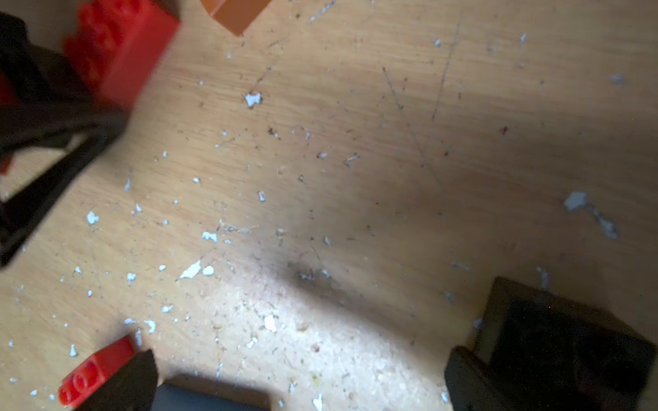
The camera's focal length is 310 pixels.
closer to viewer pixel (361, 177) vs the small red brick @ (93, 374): Pixel (361, 177)
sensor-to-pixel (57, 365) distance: 175 millimetres
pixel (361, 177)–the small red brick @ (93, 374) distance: 155 millimetres
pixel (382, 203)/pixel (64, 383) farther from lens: Pixel (64, 383)
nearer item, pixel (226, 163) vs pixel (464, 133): Pixel (464, 133)
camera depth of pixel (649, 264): 99 millimetres
